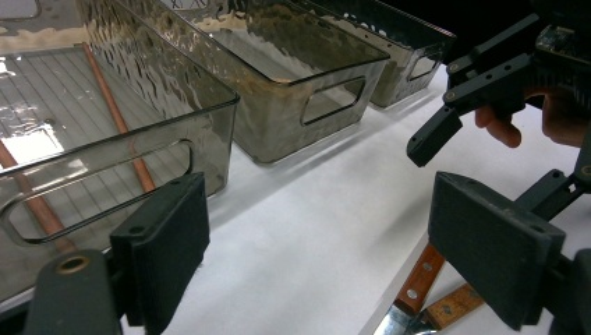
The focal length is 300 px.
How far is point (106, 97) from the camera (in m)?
0.261
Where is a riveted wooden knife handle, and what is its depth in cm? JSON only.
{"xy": [411, 296], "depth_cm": 17.8}
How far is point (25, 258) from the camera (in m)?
0.134
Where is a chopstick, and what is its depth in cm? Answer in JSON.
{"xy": [140, 168], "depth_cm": 20.6}
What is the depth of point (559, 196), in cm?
14.7
